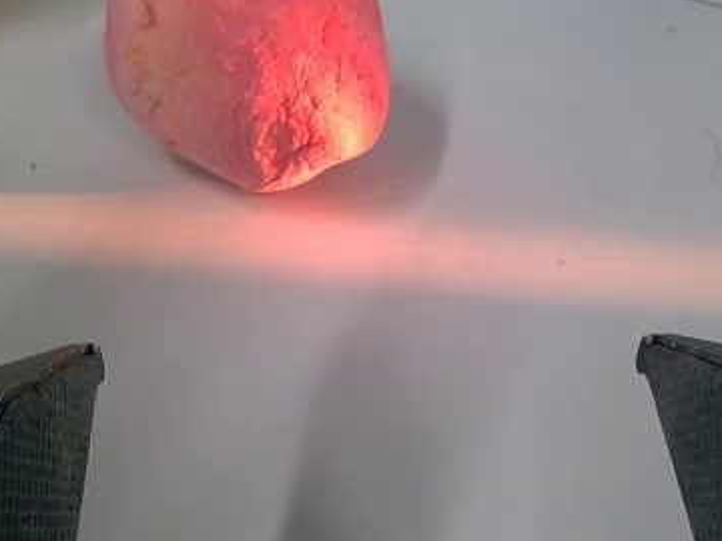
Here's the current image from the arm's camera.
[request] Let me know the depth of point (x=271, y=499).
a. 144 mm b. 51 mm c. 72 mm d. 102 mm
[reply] a
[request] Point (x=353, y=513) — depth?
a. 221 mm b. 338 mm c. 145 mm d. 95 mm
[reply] c
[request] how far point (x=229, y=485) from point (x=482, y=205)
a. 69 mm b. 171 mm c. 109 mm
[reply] c
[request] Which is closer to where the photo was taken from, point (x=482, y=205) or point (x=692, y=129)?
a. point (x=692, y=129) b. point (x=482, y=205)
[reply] b
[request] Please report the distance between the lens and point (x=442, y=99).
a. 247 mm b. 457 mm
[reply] a
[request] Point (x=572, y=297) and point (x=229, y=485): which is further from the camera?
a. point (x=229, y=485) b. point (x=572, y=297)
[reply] b
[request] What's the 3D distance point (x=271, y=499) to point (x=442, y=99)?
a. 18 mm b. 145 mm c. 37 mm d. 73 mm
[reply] b
